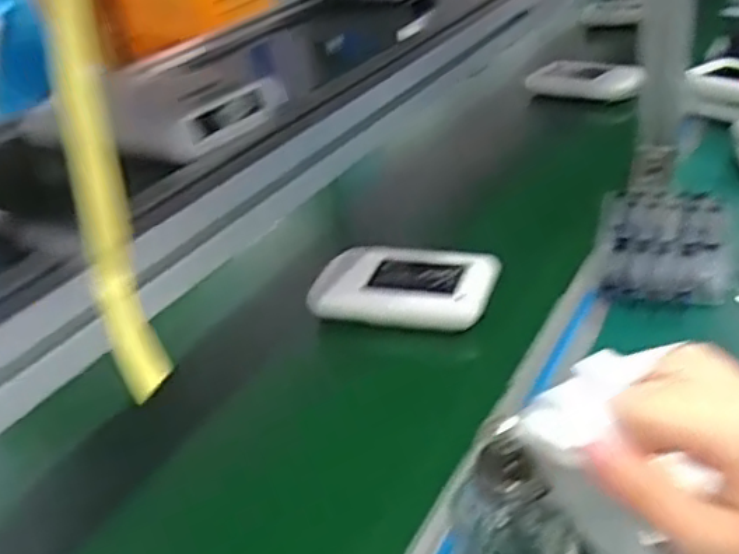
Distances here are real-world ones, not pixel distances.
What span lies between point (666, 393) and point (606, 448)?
2.9 cm

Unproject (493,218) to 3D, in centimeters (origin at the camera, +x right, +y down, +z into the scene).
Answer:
(17.8, -8.2, 117.1)

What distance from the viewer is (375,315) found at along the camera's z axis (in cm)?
67.7

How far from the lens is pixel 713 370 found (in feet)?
0.964

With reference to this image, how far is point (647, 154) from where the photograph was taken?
86.9 centimetres

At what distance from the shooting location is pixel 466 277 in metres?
0.701

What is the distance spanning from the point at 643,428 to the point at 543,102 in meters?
0.911

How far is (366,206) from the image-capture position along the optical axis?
48.44 inches

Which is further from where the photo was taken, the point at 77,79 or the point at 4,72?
the point at 4,72

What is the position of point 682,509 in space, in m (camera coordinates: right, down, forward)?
(0.106, 0.078, 0.273)

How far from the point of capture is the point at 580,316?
65.2 cm

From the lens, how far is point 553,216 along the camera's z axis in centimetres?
113.0

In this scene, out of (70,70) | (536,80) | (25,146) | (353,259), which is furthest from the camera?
(536,80)

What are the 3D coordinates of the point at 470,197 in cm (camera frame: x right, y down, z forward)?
(14.8, -11.4, 118.6)

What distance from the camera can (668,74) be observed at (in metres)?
0.821

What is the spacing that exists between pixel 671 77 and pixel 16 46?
73.2cm

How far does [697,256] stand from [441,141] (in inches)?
21.92

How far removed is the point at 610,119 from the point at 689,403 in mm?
856

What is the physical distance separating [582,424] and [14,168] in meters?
0.417

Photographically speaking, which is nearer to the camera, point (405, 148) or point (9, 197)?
point (9, 197)

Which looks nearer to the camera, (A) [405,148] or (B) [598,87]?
(B) [598,87]

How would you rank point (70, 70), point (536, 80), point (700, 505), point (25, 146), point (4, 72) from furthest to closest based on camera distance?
point (536, 80) > point (4, 72) > point (25, 146) > point (700, 505) > point (70, 70)

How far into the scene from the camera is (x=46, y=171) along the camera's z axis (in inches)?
21.87
